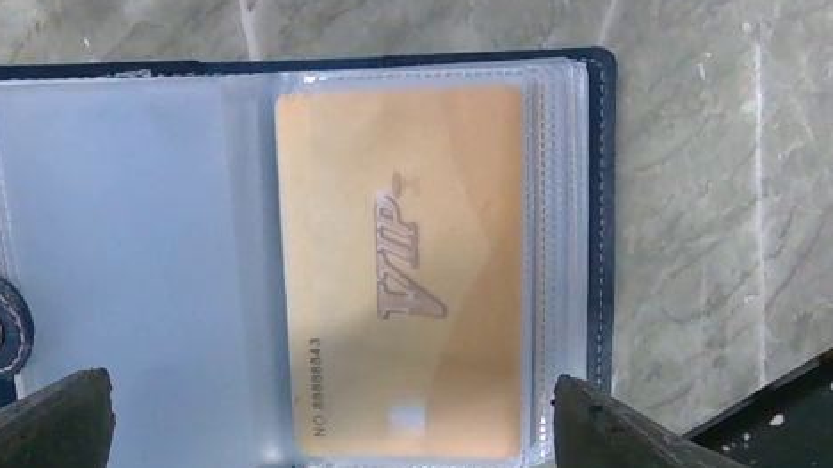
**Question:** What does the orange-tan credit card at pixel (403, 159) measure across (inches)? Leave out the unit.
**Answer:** 2.1

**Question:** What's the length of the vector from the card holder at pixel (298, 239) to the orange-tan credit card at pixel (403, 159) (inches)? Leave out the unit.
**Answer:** 1.2

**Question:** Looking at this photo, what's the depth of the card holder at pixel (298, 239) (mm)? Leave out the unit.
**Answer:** 176

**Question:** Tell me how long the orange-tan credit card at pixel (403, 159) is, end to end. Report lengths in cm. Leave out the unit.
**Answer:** 8.6

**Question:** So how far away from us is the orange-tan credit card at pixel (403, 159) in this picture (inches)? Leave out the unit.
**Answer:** 6.7

